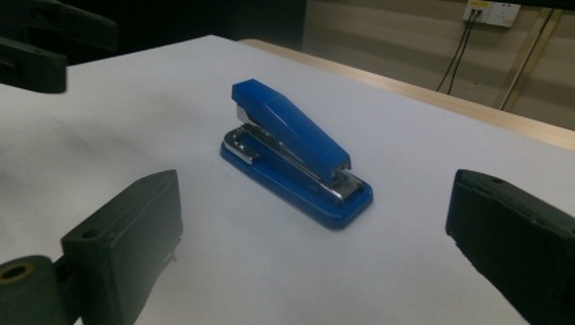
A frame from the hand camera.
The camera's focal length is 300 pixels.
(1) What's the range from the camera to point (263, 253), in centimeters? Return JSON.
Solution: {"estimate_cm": 18.1}
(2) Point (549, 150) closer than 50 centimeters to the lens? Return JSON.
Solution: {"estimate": true}
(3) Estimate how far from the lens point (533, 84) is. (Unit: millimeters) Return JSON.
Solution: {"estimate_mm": 1144}
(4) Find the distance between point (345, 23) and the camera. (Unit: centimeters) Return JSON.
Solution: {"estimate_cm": 146.5}
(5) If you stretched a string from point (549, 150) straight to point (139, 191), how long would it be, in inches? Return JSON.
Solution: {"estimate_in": 13.8}
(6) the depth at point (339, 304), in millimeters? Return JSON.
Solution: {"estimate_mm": 157}
